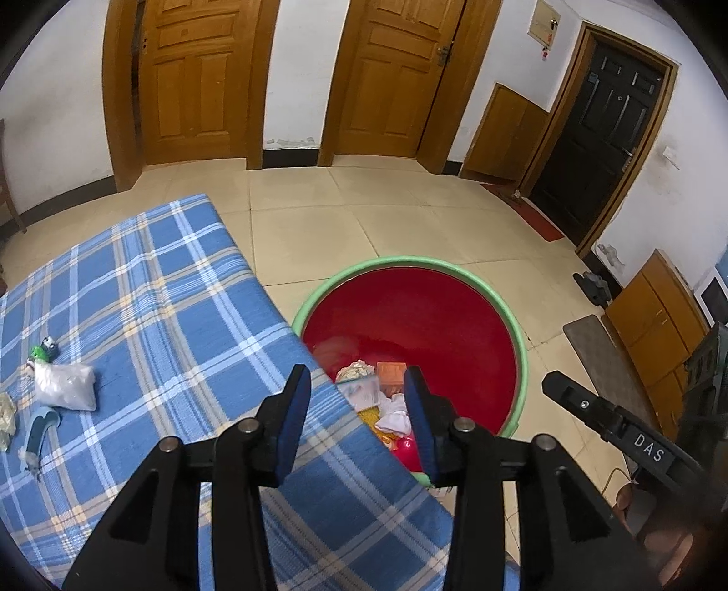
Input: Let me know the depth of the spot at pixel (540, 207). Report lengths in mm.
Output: 2174 mm.
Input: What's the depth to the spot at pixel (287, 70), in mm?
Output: 1076 mm.
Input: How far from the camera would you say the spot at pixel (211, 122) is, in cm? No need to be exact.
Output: 134 cm.
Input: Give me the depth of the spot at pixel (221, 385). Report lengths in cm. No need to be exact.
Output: 17 cm.
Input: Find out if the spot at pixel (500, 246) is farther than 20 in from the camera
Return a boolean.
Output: True
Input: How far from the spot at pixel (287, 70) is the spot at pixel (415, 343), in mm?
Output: 1524 mm.
